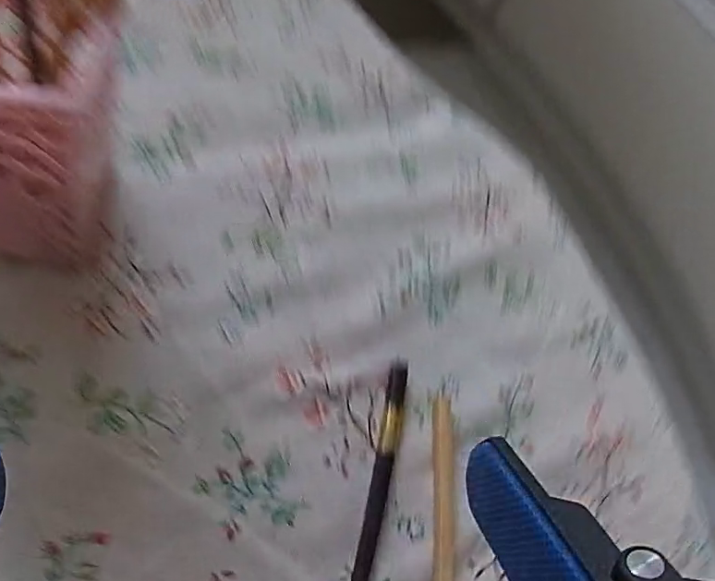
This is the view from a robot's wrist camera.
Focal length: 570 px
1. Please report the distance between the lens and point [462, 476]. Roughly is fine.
About 24 centimetres.
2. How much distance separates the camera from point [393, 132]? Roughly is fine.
About 33 centimetres.
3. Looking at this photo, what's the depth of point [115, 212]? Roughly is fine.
About 25 centimetres.
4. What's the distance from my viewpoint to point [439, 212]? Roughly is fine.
About 31 centimetres.
